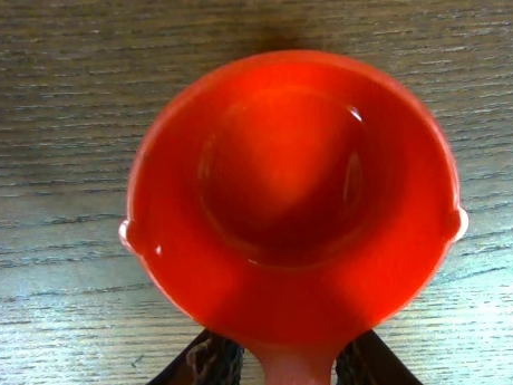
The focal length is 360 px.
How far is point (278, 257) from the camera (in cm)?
9.6
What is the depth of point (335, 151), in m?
0.088
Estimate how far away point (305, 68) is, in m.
0.077
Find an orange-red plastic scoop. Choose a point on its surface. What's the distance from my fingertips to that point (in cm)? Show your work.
Where the fingertips would meet: pixel (293, 329), depth ≈ 9.5 cm
Orange-red plastic scoop: pixel (292, 227), depth ≈ 9.4 cm
Ahead = object depth - fingertip depth = 9.4 - 9.5 = -0.1 cm
Right of the fingertips ≈ 0.0 cm
Down from the fingertips ≈ -2.7 cm
Straight-line distance = √(ahead² + right² + down²) = √((-0.1)² + 0.0² + (-2.7)²) = 2.7 cm
